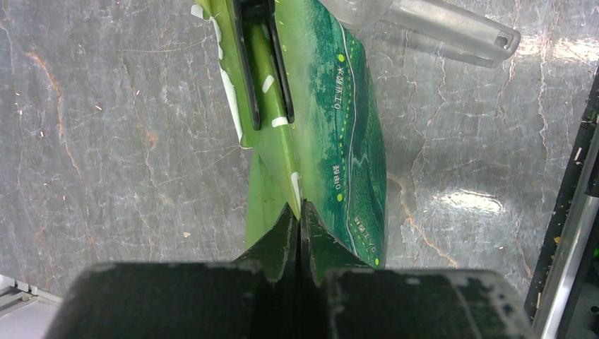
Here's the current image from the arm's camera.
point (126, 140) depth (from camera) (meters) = 0.387
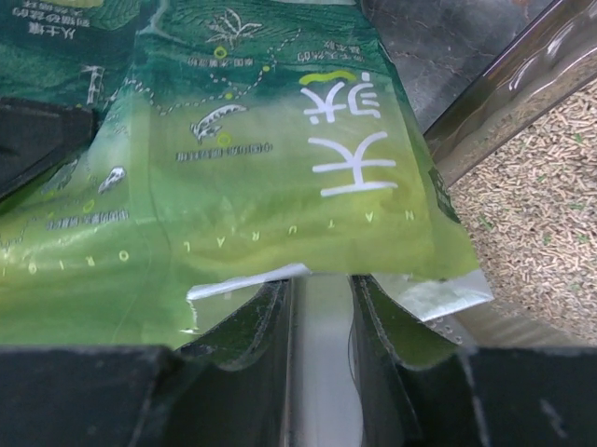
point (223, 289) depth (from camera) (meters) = 0.139
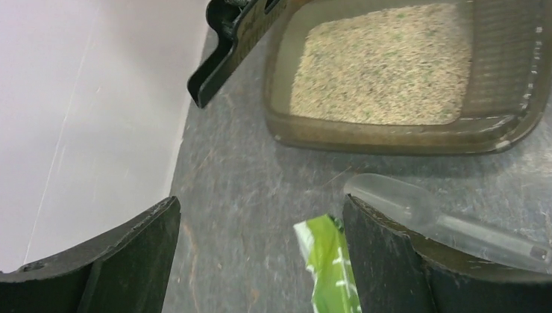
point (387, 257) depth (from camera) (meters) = 0.098
